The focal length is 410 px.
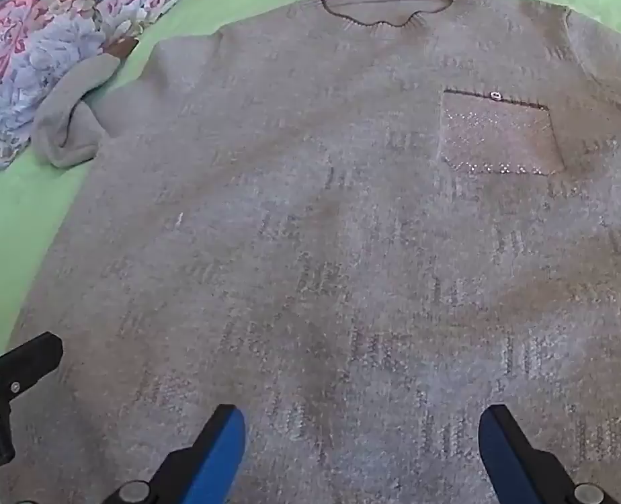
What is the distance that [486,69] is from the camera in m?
0.286

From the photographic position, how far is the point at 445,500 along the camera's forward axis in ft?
0.414

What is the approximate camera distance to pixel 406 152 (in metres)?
0.242

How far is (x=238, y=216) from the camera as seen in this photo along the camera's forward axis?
223mm

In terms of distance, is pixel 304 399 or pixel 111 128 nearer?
pixel 304 399

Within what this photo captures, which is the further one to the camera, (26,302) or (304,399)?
(26,302)

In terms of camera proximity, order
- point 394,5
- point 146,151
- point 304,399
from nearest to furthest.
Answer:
point 304,399
point 146,151
point 394,5

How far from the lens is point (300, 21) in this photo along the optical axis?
15.47 inches

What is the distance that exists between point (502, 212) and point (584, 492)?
0.557 ft

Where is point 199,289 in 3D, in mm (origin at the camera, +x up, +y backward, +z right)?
(-17, -191, -52)

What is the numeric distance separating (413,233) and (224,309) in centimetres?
10.0

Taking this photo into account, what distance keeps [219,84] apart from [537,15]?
0.311 meters

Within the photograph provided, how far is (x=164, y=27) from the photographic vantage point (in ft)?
1.758

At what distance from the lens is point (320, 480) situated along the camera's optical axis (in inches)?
5.42

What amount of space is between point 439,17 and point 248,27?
0.201 meters

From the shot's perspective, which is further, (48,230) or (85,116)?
(85,116)

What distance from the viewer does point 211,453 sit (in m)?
0.086

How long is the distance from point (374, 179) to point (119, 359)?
0.165 meters

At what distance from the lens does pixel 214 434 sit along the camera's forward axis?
3.64 inches

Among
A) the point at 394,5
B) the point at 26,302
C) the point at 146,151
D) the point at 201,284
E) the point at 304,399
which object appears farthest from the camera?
the point at 394,5

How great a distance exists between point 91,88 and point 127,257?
0.405 metres

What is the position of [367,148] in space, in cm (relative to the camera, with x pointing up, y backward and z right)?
(6.4, -24.8, 3.4)

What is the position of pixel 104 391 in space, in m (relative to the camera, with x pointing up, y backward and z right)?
(-0.062, -0.171, -0.099)
